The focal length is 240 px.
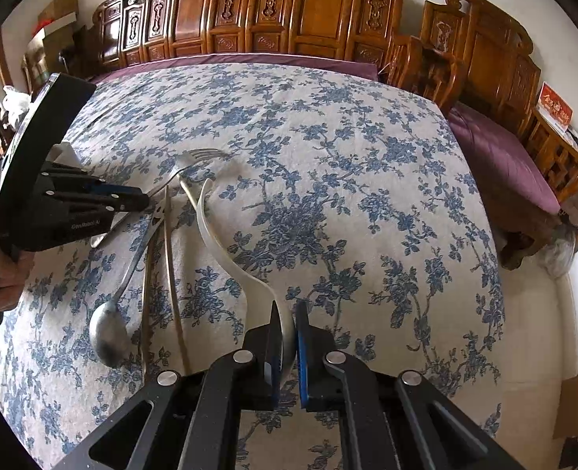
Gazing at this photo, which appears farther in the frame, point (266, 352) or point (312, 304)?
point (312, 304)

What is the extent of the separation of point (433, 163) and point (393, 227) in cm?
15.2

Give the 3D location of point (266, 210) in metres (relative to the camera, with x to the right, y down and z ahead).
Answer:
(-0.020, -0.022, 0.215)

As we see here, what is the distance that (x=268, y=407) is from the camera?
6.3cm

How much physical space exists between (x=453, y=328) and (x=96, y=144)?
53.3cm

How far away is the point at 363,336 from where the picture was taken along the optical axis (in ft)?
0.511

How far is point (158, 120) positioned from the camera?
31.6cm

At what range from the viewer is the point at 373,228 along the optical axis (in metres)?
0.210

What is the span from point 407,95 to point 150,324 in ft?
1.942

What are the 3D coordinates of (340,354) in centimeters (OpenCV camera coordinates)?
(1.8, 4.2, 7.7)

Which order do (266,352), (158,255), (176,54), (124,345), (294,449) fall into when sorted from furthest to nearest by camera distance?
(176,54) → (158,255) → (124,345) → (294,449) → (266,352)

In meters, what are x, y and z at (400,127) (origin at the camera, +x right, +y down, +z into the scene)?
(0.174, -0.172, 0.327)

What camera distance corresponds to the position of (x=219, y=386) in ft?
0.198

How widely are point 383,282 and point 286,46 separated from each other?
118.0cm

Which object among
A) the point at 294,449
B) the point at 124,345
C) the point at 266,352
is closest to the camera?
the point at 266,352

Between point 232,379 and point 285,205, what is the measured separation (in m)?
0.171

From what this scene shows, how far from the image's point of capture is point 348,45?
32.49 inches

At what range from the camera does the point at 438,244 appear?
204 mm

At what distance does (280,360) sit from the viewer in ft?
0.259

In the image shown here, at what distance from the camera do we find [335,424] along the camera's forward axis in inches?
4.74

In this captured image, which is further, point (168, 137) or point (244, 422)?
point (168, 137)

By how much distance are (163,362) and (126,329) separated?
4.0 cm
